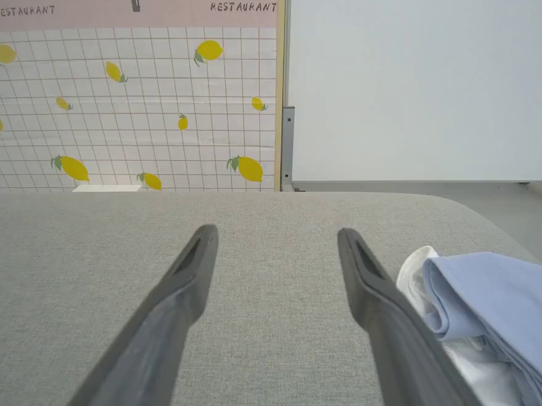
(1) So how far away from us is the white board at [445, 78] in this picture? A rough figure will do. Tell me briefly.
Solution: The white board at [445, 78] is at a depth of 107 centimetres.
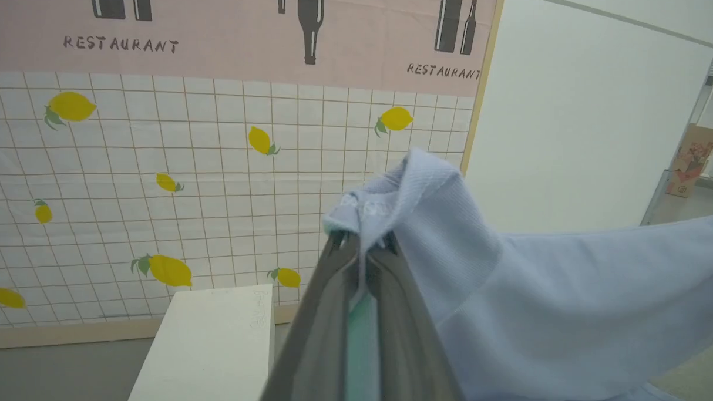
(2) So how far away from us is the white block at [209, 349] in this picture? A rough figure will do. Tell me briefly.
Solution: The white block at [209, 349] is at a depth of 54 centimetres.
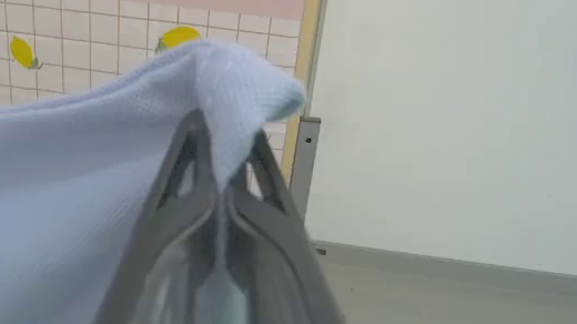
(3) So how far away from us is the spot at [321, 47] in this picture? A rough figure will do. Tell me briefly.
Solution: The spot at [321, 47] is at a depth of 102 centimetres.
